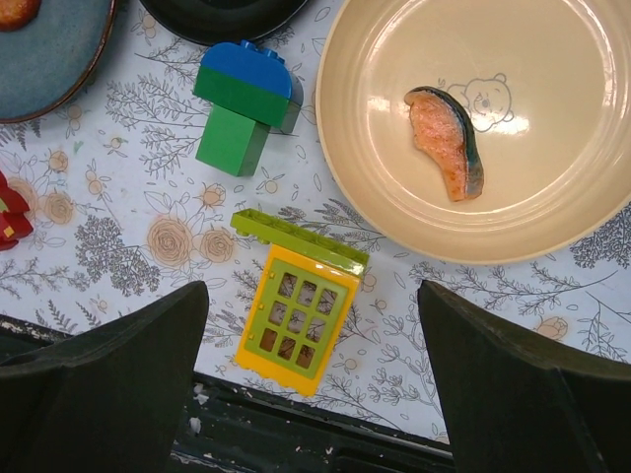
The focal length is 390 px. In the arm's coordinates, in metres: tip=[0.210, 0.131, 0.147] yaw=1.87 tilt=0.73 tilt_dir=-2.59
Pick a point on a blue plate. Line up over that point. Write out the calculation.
Blue plate: at (49, 56)
Where the gripper would land: (354, 236)
Offset right in the picture: about -0.230 m
Offset up in the picture: about 0.131 m
Picture right, in the arm's axes = (cos(yaw), sin(yaw)) = (cos(1.87), sin(1.87)) = (-0.295, 0.956)
Picture up, in the arm's axes = (-sin(yaw), cos(yaw)) = (-0.956, -0.295)
Move = offset right * picture right + offset up * picture up = -0.230 * (-0.295, 0.956) + 0.131 * (-0.956, -0.295) = (-0.057, -0.259) m
Target = tip + move = (0.210, 0.131) + (-0.057, -0.259) = (0.153, -0.128) m
Distance to move = sqrt((-0.057)^2 + (-0.259)^2) = 0.265 m
Lined up to begin with (within 0.02 m)? 0.265 >= 0.02, so no
